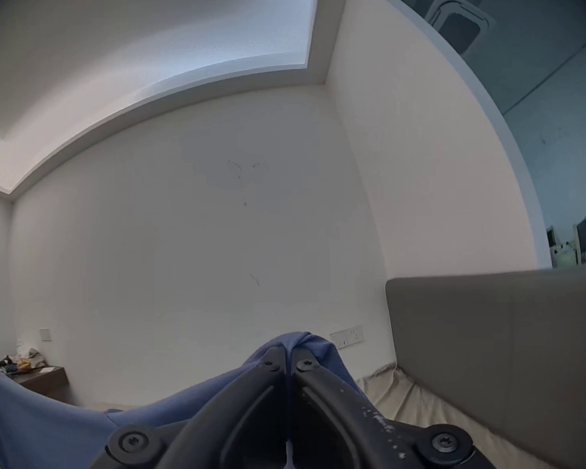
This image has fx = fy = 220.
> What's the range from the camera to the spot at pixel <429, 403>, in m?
0.592 m.
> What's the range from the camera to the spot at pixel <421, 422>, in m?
0.507 m.
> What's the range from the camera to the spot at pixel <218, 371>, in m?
0.951 m.
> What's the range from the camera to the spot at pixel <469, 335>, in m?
0.471 m.
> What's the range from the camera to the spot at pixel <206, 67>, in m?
1.258 m.
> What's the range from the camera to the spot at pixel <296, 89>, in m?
1.344 m.
